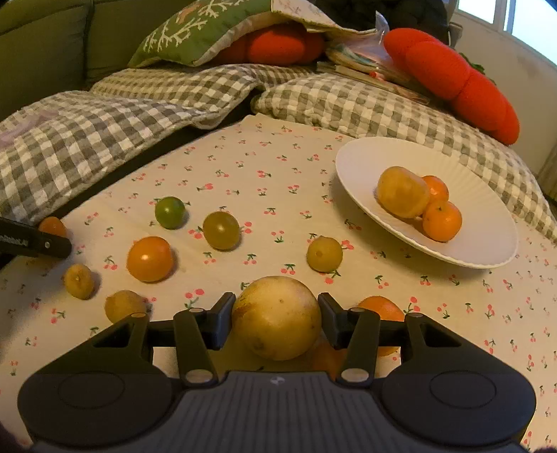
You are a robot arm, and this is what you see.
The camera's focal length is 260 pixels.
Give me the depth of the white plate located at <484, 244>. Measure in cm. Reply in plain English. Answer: Along the camera's viewing axis, the white plate located at <484, 244> is 19.7 cm out.
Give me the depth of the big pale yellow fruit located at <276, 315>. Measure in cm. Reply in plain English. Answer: Along the camera's viewing axis, the big pale yellow fruit located at <276, 315> is 11.5 cm out.
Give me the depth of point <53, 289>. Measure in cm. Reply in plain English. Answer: Along the camera's viewing axis, point <53, 289> is 15.5 cm out.
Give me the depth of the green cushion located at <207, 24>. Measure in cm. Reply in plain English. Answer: Along the camera's viewing axis, the green cushion located at <207, 24> is 38.4 cm out.
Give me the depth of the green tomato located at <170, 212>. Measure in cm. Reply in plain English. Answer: Along the camera's viewing axis, the green tomato located at <170, 212> is 21.0 cm out.
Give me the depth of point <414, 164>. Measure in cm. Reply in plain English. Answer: Along the camera's viewing axis, point <414, 164> is 29.3 cm out.
